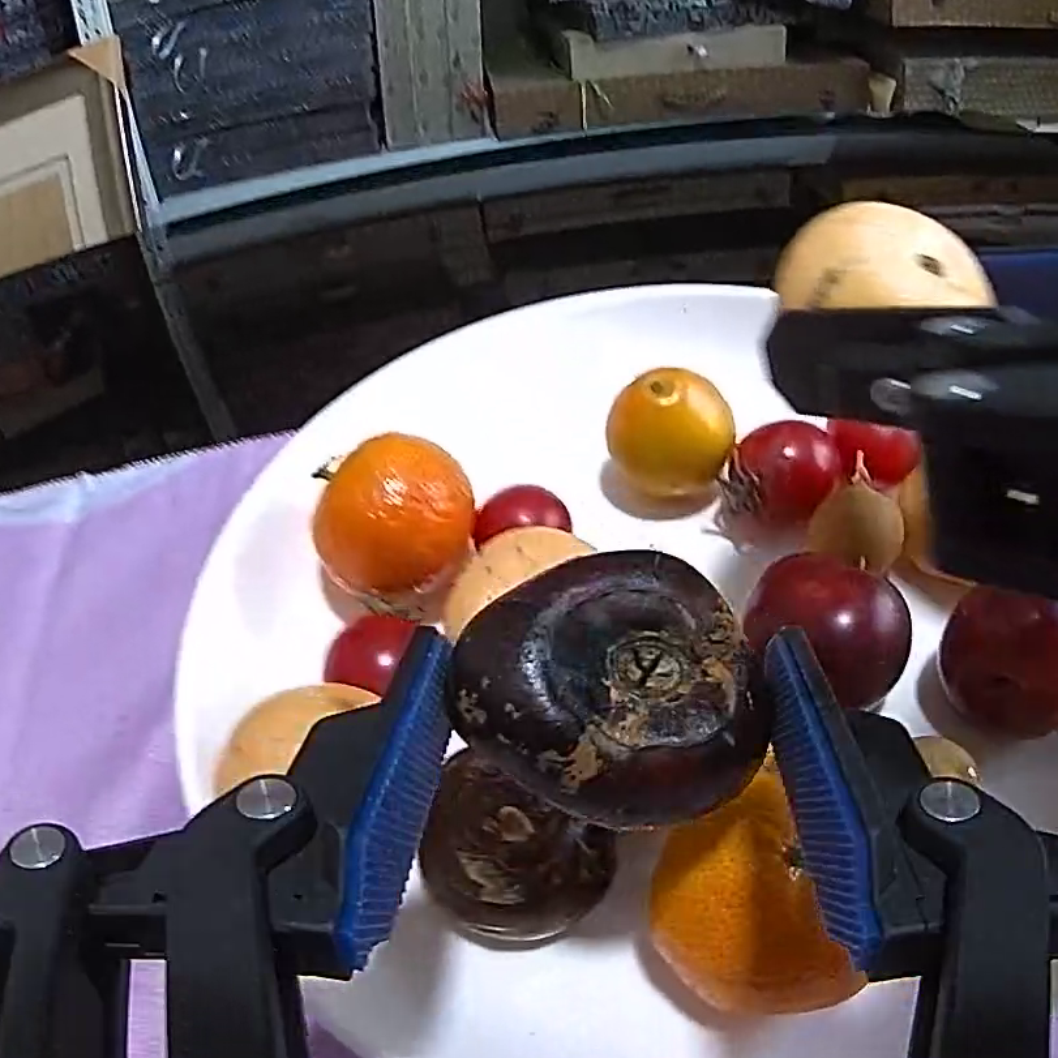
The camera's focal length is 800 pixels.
Is the orange at column 740, row 908 positioned on the right or on the left of the white plate at column 555, row 1056, as seen in the image?
=> Right
Is the dark purple-brown fruit at column 611, row 701 narrow enough for a 2.6 inches grip? Reply YES or NO.
=> YES
When the orange at column 740, row 908 is moved to the dark purple-brown fruit at column 611, row 701, is the motion up or down in the image?
=> Up
Down or up in the picture: which way must the dark purple-brown fruit at column 611, row 701 go to end up at the white plate at column 555, row 1056?
=> Down
